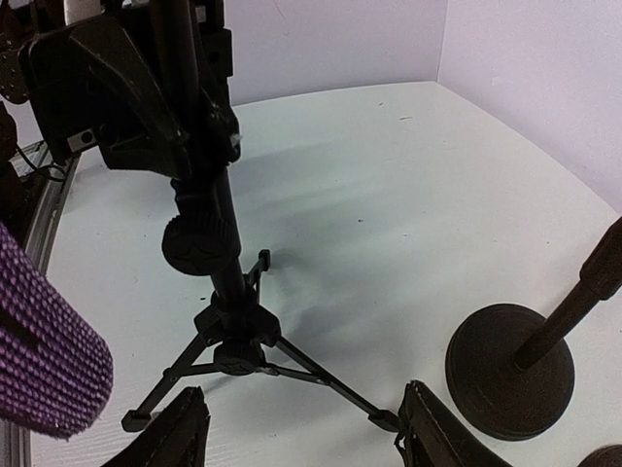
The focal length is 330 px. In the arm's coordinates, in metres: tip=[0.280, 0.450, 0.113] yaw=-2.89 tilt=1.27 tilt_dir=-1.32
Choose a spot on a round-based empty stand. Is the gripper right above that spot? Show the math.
Round-based empty stand: at (509, 370)
Spot straight below the gripper: (306, 457)
Offset right in the image ≈ 0.142 m
Offset up in the image ≈ 0.039 m
Image right, in the arm's axes = (cos(yaw), sin(yaw)) = (cos(-2.89), sin(-2.89)) = (-0.969, -0.249)
Image up, in the arm's axes = (-sin(yaw), cos(yaw)) = (0.249, -0.969)
Move = offset right × image right + offset up × image up = 0.142 × (-0.969, -0.249) + 0.039 × (0.249, -0.969) = (-0.128, -0.073) m
Goal = tip + move = (0.280, 0.450) + (-0.128, -0.073) = (0.152, 0.377) m
Distance to move = √((-0.128)² + (-0.073)²) = 0.147 m
Lined up (within 0.02 m)? 0.147 ≥ 0.02, so no
